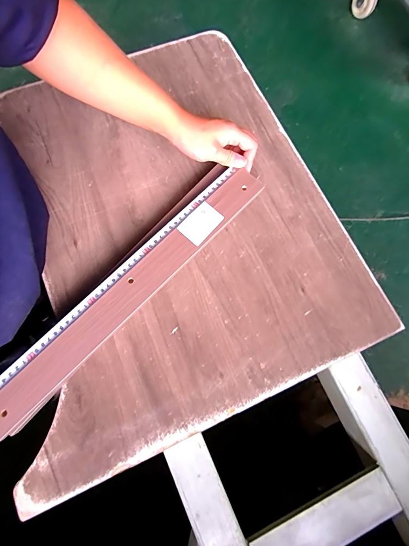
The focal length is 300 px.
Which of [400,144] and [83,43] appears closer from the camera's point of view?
[83,43]

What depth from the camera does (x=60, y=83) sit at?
34.7cm

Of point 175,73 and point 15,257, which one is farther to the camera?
point 175,73

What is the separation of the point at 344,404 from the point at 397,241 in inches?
55.31

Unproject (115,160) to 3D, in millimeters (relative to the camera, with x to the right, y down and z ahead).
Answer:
(-157, -198, 504)

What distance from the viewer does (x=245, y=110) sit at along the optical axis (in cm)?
56.4

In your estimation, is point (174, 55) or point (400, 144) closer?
point (174, 55)

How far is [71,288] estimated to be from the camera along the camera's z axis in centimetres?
45.0

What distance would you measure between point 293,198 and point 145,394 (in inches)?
15.64

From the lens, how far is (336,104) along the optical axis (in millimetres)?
1808

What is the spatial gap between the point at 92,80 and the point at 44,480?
52.4 cm

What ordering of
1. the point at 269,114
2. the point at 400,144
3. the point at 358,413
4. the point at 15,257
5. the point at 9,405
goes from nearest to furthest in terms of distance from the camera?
the point at 15,257, the point at 9,405, the point at 358,413, the point at 269,114, the point at 400,144

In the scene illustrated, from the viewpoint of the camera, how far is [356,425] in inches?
19.79

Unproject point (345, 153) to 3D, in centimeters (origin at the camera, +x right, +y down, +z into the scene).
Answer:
(78.4, -67.9, 174.6)

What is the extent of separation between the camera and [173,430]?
1.412ft

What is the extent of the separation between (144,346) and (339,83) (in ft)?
6.796

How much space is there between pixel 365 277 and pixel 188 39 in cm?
56.3

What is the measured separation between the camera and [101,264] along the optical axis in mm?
465

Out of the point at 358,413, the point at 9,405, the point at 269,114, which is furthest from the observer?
the point at 269,114

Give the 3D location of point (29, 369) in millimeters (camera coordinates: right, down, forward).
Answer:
(-222, 121, 369)

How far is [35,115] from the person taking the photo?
1.649 feet

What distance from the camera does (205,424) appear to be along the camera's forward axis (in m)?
0.437

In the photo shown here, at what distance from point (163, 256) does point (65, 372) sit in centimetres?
19.6
